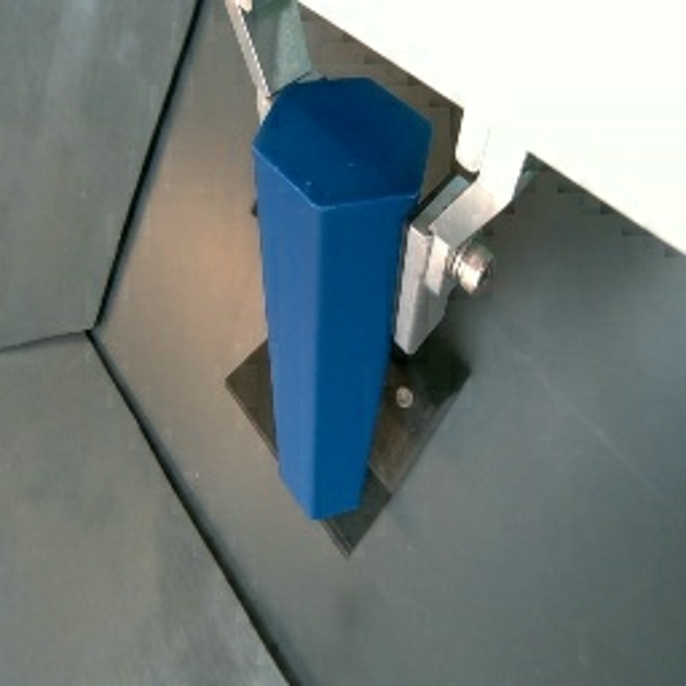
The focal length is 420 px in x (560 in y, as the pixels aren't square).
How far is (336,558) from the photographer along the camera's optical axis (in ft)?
0.978

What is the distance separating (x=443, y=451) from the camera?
0.254 m

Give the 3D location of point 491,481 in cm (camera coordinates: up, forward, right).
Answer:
(-6.0, 24.1, 9.0)

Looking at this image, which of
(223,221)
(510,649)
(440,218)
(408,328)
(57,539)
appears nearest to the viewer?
(440,218)

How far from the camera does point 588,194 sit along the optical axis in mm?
208

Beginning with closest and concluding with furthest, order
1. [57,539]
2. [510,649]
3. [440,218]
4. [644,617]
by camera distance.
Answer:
1. [440,218]
2. [644,617]
3. [510,649]
4. [57,539]

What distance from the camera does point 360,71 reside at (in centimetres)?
26.3

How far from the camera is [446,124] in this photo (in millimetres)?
240

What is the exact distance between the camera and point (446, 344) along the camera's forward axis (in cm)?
24.9

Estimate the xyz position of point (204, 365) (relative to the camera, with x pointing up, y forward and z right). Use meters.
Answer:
(-0.014, 0.348, -0.108)

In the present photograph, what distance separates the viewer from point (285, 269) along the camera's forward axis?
0.429 feet

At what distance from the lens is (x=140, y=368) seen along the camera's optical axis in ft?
1.277

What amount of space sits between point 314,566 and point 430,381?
0.143m

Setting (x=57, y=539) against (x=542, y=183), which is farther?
(x=57, y=539)

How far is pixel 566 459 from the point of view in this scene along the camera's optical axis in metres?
0.221

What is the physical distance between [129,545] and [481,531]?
0.281 metres

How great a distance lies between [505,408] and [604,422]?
48 millimetres

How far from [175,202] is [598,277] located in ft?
1.014

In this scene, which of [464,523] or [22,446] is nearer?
[464,523]

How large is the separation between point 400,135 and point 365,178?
0.85 inches

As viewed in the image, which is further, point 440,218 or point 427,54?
point 440,218

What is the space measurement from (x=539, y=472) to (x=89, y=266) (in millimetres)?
389

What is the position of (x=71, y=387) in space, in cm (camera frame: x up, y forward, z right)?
(-3.2, 39.9, -25.4)
